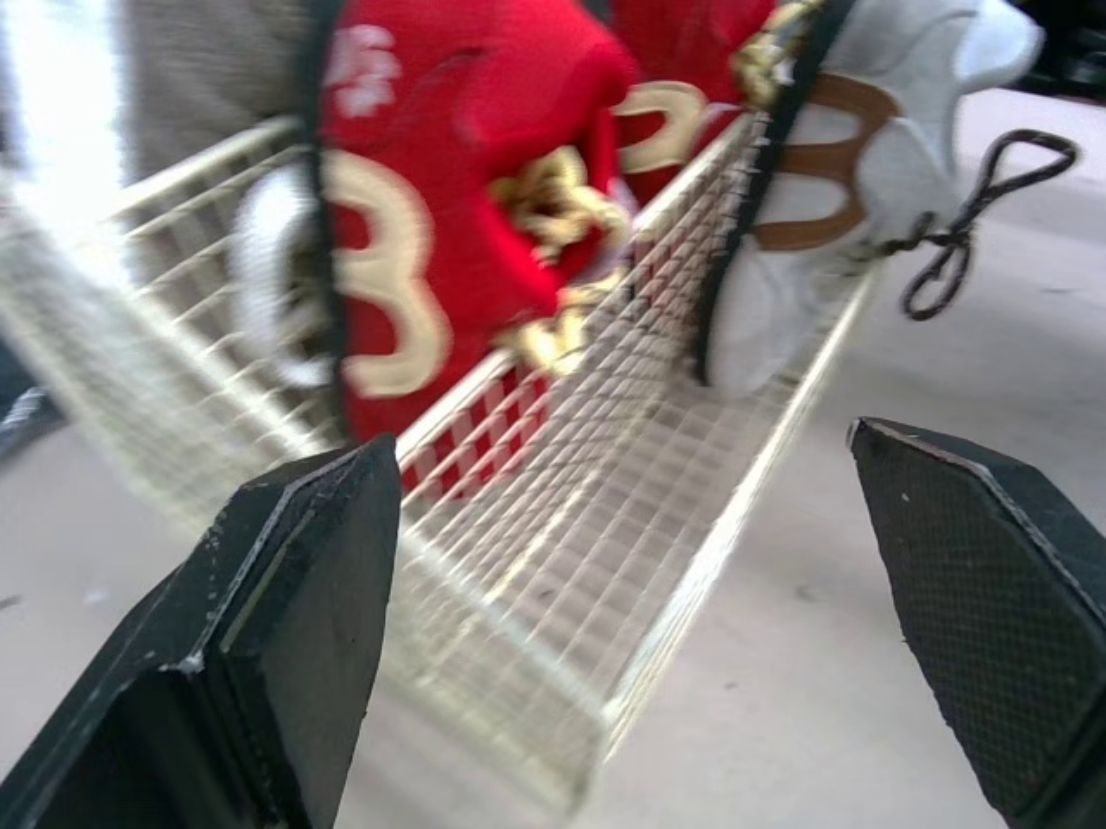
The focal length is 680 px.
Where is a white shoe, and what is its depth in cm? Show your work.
Pixel: (870, 159)
Edges: (785, 156), (917, 223)
Apparent size = √((917 - 785)² + (223 - 156)²) = 148 px
True size ≈ 5.3 cm
Depth = focal length · true size / apparent size = 680 · 5.3 / 148 = 24.4 cm
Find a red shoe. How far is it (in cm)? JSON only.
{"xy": [685, 42], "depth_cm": 22.7}
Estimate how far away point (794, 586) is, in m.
0.267
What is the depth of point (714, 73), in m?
0.231
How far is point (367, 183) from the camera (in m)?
0.144
